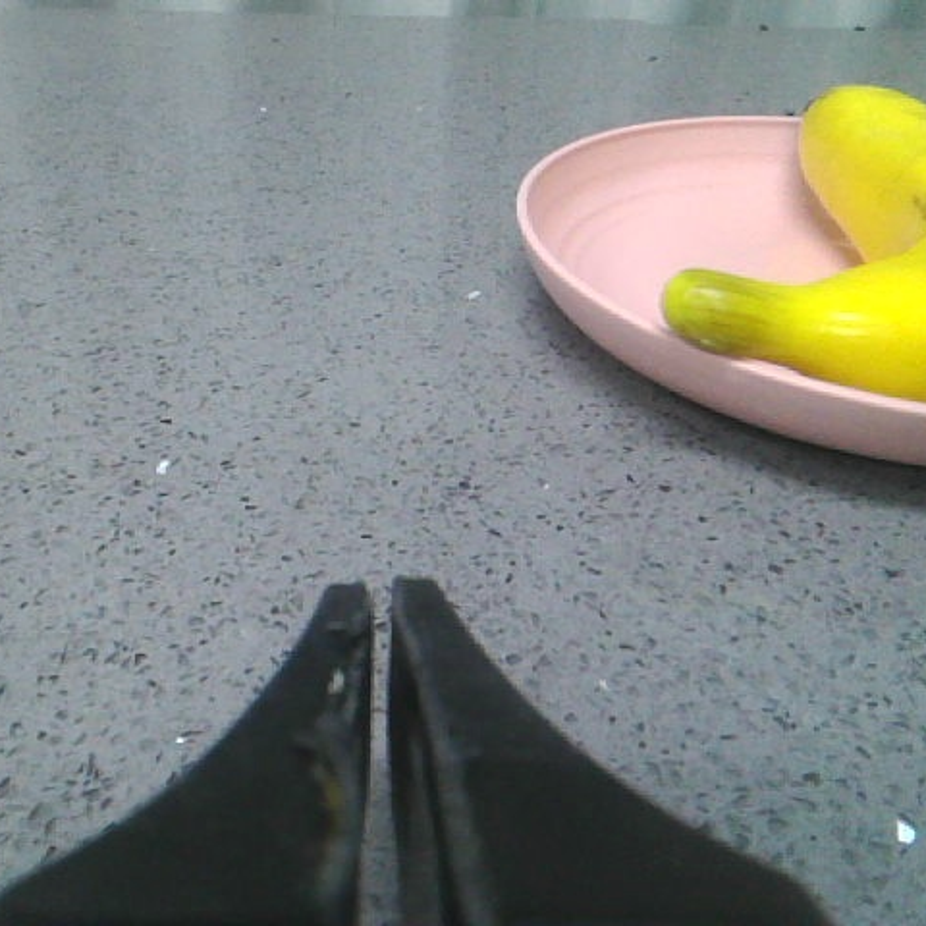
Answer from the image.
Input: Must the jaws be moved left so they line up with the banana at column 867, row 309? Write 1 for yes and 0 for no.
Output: 0
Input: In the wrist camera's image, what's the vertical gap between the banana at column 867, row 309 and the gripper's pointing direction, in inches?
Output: Up by 0.9 in.
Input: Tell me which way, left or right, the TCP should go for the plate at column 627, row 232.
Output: Right.
